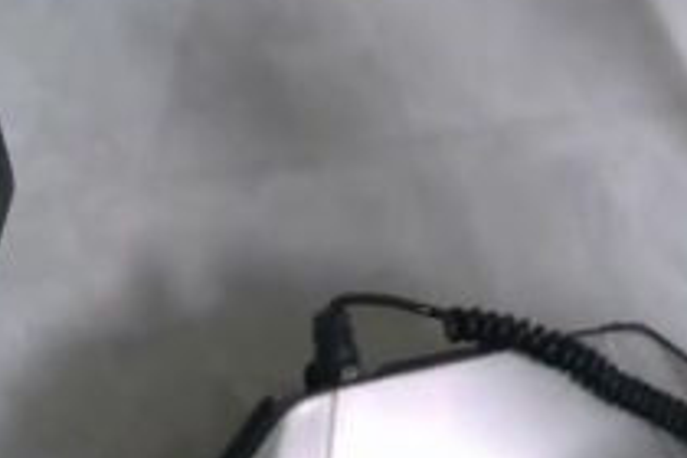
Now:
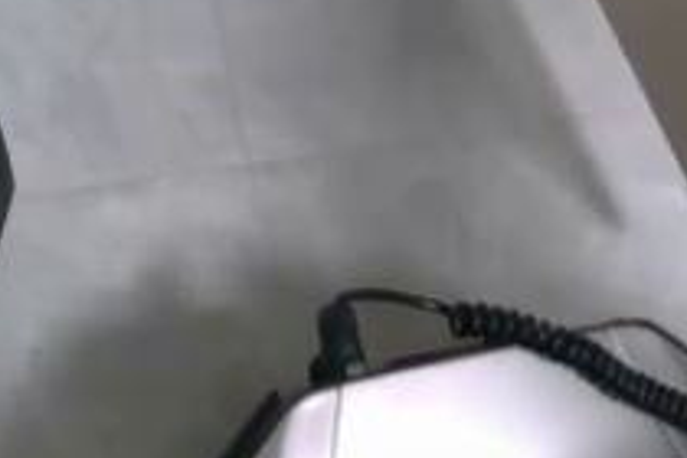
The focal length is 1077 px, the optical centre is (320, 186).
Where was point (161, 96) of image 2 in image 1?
[323, 72]
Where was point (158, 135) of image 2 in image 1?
[322, 109]
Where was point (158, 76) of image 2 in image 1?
[320, 54]
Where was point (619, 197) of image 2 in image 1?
out of view
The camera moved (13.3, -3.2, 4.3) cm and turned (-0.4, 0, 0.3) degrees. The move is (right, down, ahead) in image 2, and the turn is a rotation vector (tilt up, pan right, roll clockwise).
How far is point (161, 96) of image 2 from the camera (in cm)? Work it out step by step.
Match in image 1: (323, 72)
Lens distortion: small
Without the rotation = (323, 72) rotated by (0.4, 0, -0.3) degrees = (322, 64)
Parallax in x = 322 - 161 = 161 px
Pixels from centre = 322 - 320 = 2 px
Depth = (focal length · move right - pixels from centre · move ahead) / parallax = (1077 · 13.3 - 2 · 4.3) / 161 = (14324.1 - 8.6) / 161 = 14315.5 / 161 = 88.9 cm
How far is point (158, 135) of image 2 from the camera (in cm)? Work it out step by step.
Match in image 1: (322, 109)
Lens distortion: small
Without the rotation = (322, 109) rotated by (0.4, 0, -0.3) degrees = (322, 101)
Parallax in x = 322 - 158 = 164 px
Pixels from centre = 322 - 320 = 2 px
Depth = (focal length · move right - pixels from centre · move ahead) / parallax = (1077 · 13.3 - 2 · 4.3) / 164 = (14324.1 - 8.6) / 164 = 14315.5 / 164 = 87.3 cm
